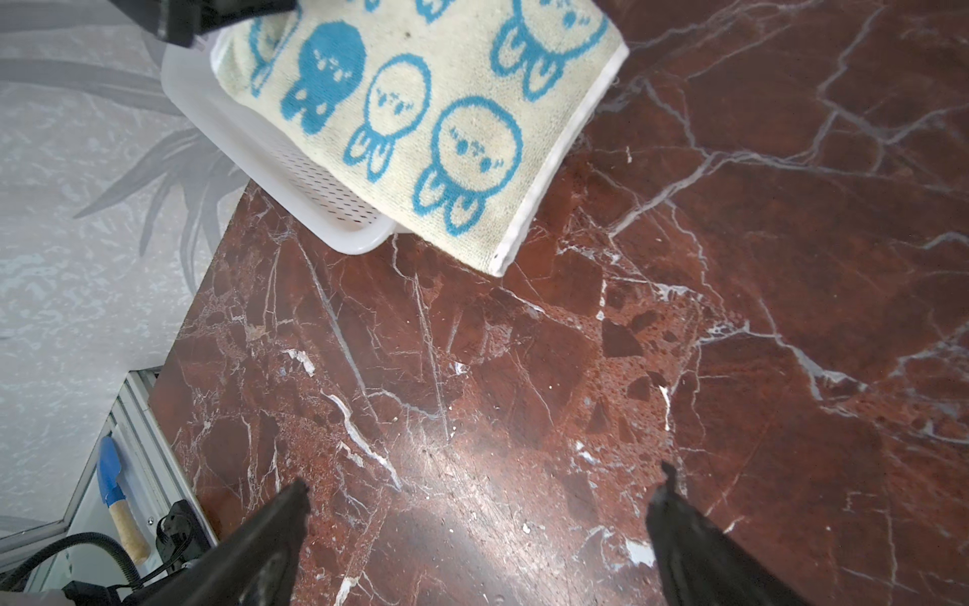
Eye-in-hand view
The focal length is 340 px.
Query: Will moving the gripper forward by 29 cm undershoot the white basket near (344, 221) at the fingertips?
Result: no
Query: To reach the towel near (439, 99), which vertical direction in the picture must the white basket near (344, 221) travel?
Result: up
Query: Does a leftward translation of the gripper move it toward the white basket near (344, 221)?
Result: yes
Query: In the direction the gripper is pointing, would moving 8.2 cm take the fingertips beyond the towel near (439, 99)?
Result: no
